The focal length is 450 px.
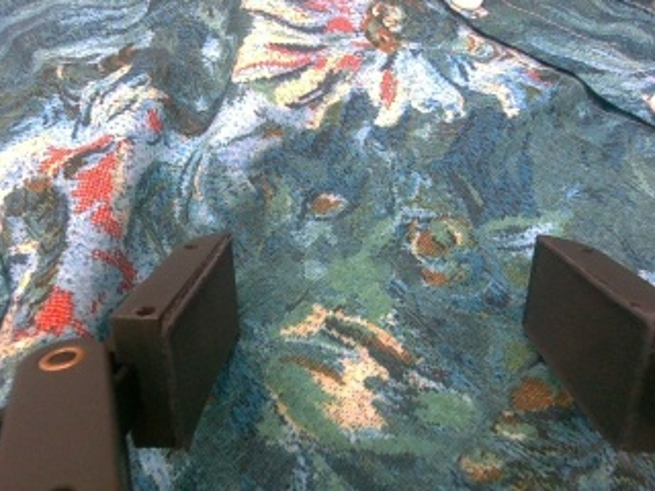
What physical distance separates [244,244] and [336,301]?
1.13 inches

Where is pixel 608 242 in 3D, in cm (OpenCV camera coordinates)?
(7.4, -0.1, 11.4)

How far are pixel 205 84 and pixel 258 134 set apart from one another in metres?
0.028

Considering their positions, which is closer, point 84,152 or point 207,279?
point 207,279

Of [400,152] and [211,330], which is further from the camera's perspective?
[400,152]

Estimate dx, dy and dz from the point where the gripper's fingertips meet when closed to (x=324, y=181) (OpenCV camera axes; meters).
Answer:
(-0.014, -0.026, 0.013)

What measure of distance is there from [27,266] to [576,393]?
0.124m

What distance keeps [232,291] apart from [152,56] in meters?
0.105

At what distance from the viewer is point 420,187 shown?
0.124m

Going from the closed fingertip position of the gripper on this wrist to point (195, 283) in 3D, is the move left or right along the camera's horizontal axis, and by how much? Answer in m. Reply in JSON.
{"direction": "left", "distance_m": 0.035}

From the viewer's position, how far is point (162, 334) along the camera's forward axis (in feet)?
0.212

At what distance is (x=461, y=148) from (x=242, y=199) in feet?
0.216

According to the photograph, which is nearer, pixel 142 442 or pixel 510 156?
pixel 142 442

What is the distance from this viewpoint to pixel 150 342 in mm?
65

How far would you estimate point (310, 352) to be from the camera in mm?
102

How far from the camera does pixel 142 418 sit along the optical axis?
0.223ft

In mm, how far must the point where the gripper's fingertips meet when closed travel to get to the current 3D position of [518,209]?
44

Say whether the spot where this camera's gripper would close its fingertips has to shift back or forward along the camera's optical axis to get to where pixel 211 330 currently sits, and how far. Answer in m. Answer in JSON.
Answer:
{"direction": "back", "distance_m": 0.035}

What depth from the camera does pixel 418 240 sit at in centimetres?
11.6

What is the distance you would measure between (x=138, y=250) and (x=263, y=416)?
2.08 inches

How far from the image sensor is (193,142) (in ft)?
0.436

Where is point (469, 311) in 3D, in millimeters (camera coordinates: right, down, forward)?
(34, 16, 106)

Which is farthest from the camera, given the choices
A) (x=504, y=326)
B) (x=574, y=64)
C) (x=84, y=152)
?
(x=574, y=64)

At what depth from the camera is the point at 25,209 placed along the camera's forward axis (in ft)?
0.385

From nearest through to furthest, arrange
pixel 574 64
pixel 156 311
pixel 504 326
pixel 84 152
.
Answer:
pixel 156 311 → pixel 504 326 → pixel 84 152 → pixel 574 64

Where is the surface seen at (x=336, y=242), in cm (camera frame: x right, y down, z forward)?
(0.2, -0.1, 11.6)

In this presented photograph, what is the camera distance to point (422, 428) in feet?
0.305
